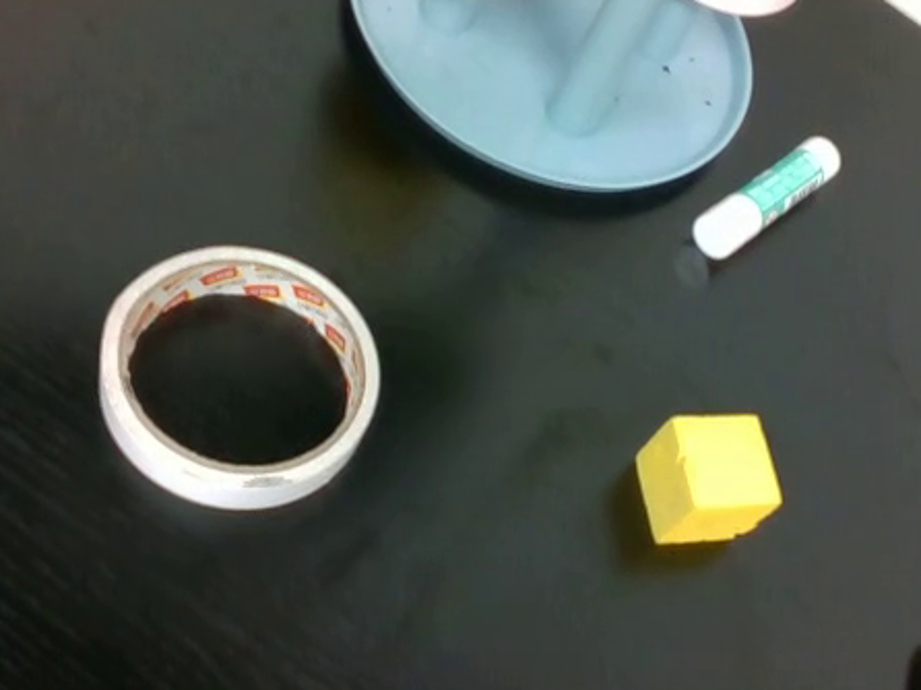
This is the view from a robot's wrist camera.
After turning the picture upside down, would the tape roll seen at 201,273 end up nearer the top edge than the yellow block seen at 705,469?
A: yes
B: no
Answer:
B: no
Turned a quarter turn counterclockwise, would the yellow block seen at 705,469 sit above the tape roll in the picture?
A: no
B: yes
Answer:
B: yes
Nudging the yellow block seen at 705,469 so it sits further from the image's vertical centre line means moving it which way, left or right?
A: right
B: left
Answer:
A: right
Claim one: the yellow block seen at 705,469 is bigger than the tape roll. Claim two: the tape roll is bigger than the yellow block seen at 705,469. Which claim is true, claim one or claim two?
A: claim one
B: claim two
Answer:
B: claim two
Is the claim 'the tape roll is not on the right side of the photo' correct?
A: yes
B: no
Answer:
A: yes
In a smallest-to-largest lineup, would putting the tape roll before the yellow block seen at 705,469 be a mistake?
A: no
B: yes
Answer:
B: yes
